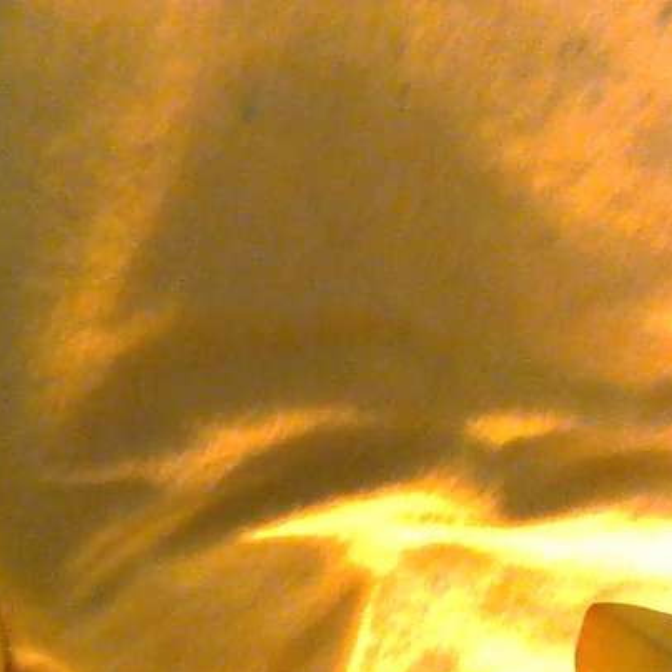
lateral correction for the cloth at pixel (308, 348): Right 0.1 inches
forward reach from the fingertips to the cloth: 0.7 inches
